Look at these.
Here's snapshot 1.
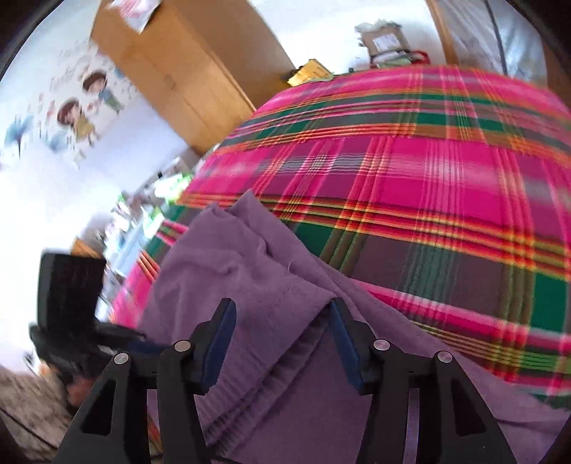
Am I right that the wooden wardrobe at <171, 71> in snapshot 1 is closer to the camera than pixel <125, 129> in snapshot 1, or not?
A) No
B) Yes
B
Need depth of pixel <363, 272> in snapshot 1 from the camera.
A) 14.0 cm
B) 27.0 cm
A
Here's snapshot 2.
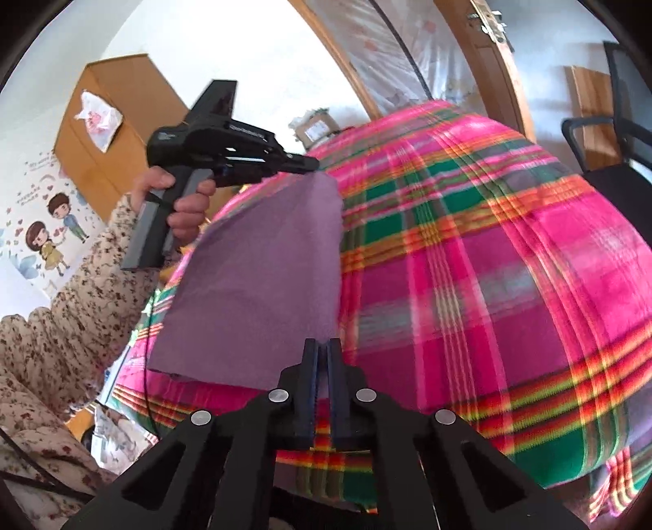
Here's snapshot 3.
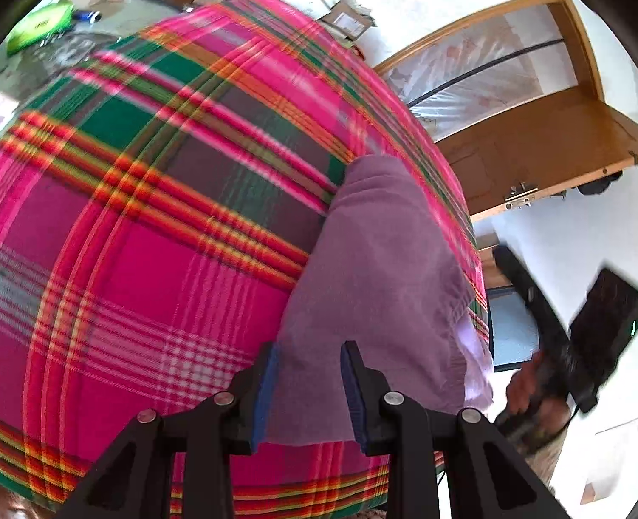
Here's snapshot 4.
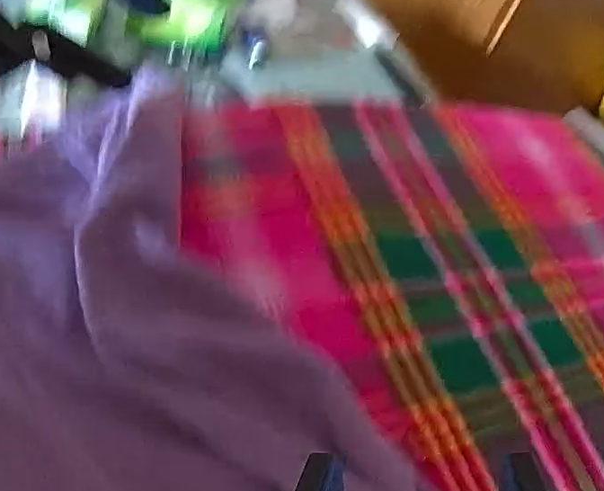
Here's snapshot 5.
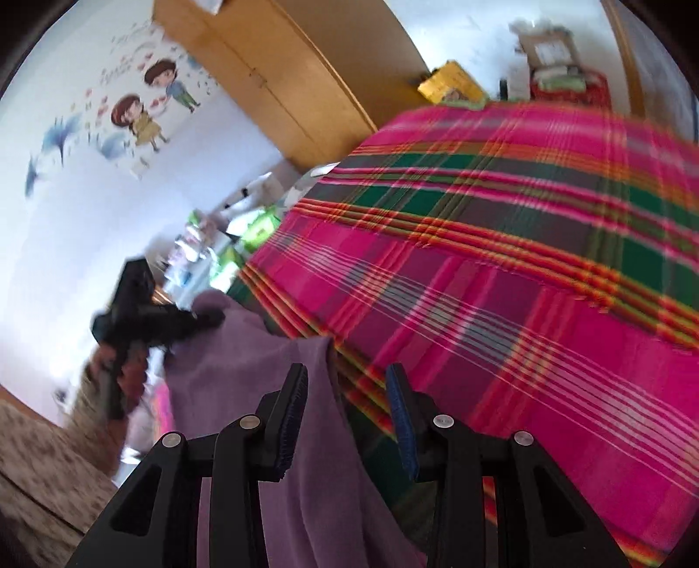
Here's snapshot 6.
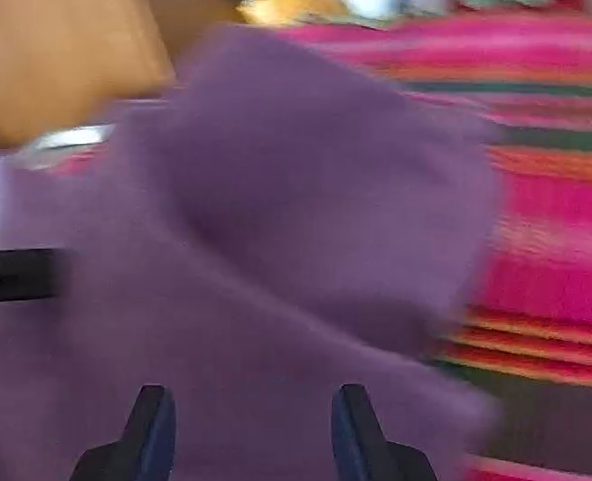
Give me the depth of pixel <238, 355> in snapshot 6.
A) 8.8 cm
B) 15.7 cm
B
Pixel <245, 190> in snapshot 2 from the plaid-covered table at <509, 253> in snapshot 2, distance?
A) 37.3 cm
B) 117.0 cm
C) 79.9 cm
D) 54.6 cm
C
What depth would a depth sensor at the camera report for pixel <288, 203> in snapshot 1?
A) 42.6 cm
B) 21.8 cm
B
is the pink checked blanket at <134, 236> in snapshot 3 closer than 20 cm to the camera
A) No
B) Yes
B
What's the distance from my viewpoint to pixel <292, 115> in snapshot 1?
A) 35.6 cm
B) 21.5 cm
A
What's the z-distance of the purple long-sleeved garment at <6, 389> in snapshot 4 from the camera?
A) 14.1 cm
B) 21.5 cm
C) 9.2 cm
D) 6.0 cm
B
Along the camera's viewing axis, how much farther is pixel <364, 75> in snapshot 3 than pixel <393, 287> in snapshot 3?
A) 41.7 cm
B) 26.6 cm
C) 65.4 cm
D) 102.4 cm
B
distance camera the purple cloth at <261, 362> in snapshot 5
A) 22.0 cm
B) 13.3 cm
A
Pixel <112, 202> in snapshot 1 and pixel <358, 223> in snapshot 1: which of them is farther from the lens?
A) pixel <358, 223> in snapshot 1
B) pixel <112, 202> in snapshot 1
B
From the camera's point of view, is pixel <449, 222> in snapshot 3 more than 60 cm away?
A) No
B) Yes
A
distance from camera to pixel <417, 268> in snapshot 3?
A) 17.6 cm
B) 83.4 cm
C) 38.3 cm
A
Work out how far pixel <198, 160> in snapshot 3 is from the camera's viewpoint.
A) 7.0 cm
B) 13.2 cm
B
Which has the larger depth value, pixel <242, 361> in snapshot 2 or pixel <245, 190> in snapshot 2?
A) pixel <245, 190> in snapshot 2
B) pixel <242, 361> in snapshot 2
A
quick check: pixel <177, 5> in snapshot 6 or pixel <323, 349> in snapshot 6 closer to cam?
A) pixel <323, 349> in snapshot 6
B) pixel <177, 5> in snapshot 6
A
